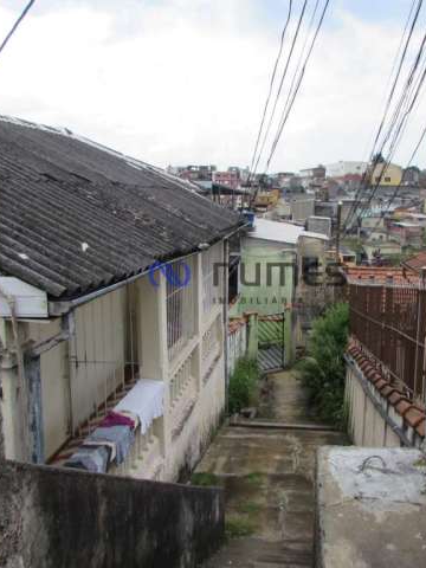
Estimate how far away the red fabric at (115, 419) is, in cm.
575.4
